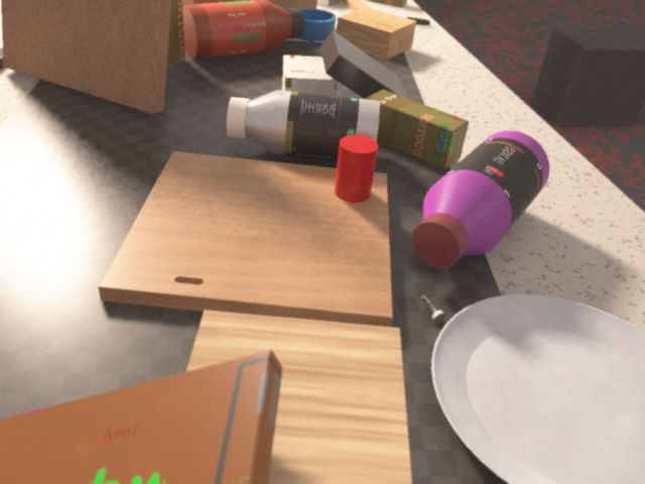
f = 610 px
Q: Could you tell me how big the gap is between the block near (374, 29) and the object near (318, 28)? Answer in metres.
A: 0.011 m.
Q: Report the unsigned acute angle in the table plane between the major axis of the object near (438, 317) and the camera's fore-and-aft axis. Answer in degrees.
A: 27 deg.
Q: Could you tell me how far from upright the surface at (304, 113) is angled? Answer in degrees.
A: 47 deg.
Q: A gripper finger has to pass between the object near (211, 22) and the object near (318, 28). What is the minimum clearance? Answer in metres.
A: 0.019 m.
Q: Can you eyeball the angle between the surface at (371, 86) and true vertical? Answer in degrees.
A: 0 deg.
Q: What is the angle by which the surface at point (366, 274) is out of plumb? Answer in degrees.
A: 90 deg.
